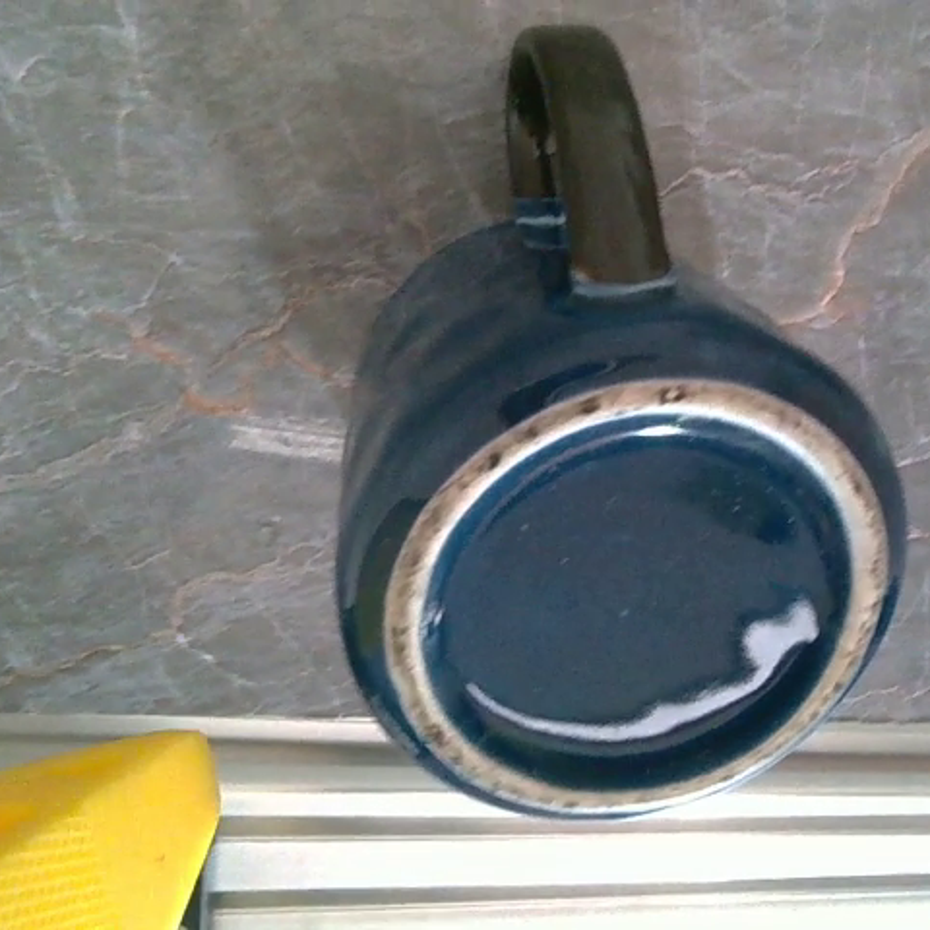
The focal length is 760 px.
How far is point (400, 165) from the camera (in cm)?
15.3
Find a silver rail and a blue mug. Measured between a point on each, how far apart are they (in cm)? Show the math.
Silver rail: at (588, 882), depth ≈ 25.2 cm
Blue mug: at (626, 582), depth ≈ 10.2 cm
Gap across the image ≈ 12.3 cm
Depth gap = 25.2 - 10.2 = 15.0 cm
Distance = √(gap across the image² + depth gap²) = √(12.3² + 15.0²) = 19.4 cm
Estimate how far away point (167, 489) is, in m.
0.171
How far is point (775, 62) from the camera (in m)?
0.159
